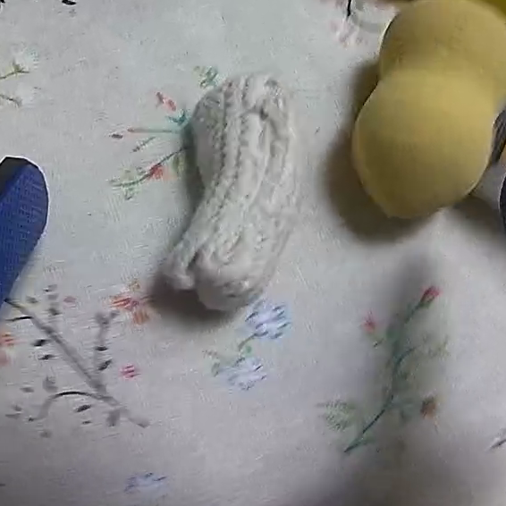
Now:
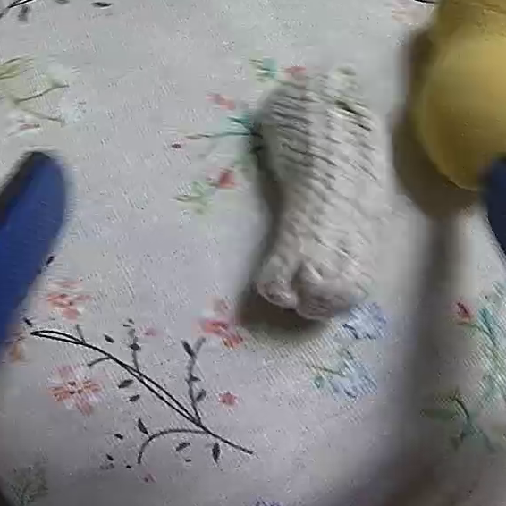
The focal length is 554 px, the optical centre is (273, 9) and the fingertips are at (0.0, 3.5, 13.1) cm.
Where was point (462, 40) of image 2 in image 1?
[403, 70]
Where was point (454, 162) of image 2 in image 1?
[382, 187]
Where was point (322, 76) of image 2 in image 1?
[246, 85]
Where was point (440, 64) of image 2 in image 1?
[378, 92]
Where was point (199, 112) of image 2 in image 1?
[142, 108]
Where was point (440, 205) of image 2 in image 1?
[365, 224]
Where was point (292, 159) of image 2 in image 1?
[212, 158]
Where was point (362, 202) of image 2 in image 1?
[262, 202]
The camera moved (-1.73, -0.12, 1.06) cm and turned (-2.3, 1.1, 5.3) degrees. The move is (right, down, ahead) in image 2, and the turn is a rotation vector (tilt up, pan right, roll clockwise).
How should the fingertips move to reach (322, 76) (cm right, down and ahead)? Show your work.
Same point in image 1: (246, 85)
Lens distortion: small
Corrected for the turn = (246, 85) rotated by (2.3, -1.1, -5.3) degrees = (242, 65)
Disparity in x = 242 - 322 = -80 px
Pixels from centre = 242 - 273 = -31 px
Depth = (focal length * move right - pixels from centre * move ahead) / disparity = (554 * (-1.73) - (-31) * 1.06) / (-80) = (-958.42 - (-32.86)) / (-80) = -925.56 / (-80) = 11.6 cm
Right of the camera = (x - centre x) * depth / focal length = (322 - 273) * 11.6 / 554 = 1.0 cm
Down from the camera = (y - centre y) * depth / focal length = (76 - 9) * 11.6 / 554 = 1.4 cm
Offset = (right, down, depth) - fingertips = (1.0, 1.4, 11.6) - (0.0, 3.5, 13.1) = (1.0, -2.1, -1.5) cm
If I closed now, would that point be between the fingertips? no
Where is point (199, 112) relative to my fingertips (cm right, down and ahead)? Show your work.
Same point in image 1: (142, 108)
Lens distortion: small
Corrected for the turn = (142, 108) rotated by (2.3, -1.1, -5.3) degrees = (140, 98)
Disparity in x = 140 - 199 = -59 px
Pixels from centre = 140 - 273 = -133 px
Depth = (focal length * move right - pixels from centre * move ahead) / disparity = (554 * (-1.73) - (-133) * 1.06) / (-59) = (-958.42 - (-140.98)) / (-59) = -817.44 / (-59) = 13.9 cm
Right of the camera = (x - centre x) * depth / focal length = (199 - 273) * 13.9 / 554 = -1.9 cm
Down from the camera = (y - centre y) * depth / focal length = (112 - 9) * 13.9 / 554 = 2.6 cm
Offset = (right, down, depth) - fingertips = (-1.9, 2.6, 13.9) - (0.0, 3.5, 13.1) = (-1.9, -0.9, 0.8) cm
If I closed now, would that point be between the fingertips? maybe
